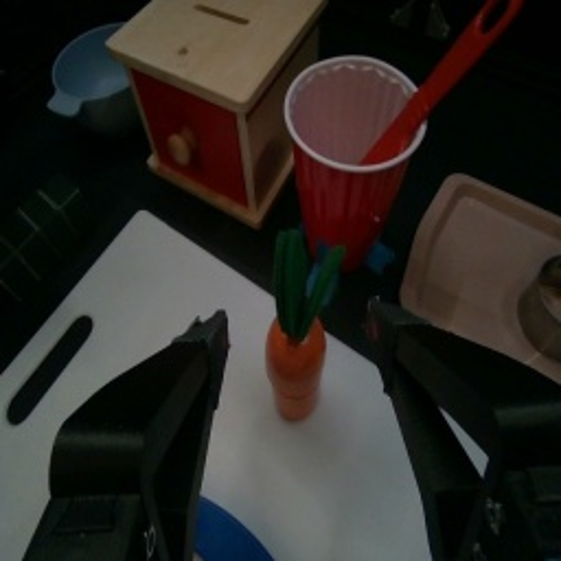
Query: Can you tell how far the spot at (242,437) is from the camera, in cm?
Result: 26.5 centimetres
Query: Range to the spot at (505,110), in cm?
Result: 42.6 centimetres
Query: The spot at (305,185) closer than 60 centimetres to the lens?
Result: Yes
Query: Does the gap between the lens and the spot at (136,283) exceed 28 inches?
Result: No
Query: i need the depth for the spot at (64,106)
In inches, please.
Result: 15.0 inches
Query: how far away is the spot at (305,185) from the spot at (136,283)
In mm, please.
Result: 185 millimetres
